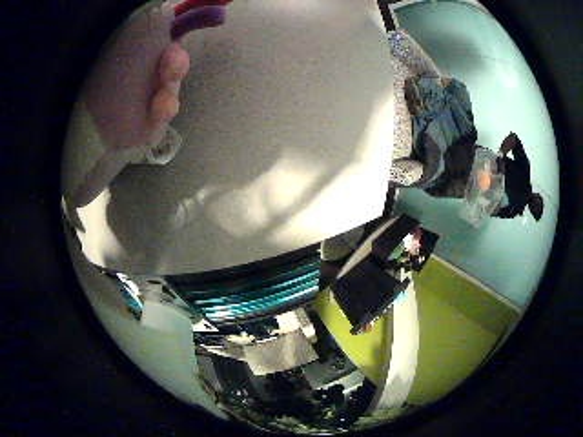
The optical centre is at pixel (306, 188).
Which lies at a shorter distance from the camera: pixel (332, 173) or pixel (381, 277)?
pixel (332, 173)
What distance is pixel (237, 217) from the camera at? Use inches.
3.7in
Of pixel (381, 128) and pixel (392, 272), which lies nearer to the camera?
pixel (381, 128)
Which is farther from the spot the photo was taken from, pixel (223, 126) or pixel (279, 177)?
pixel (279, 177)
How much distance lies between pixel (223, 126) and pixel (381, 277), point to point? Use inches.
34.1in
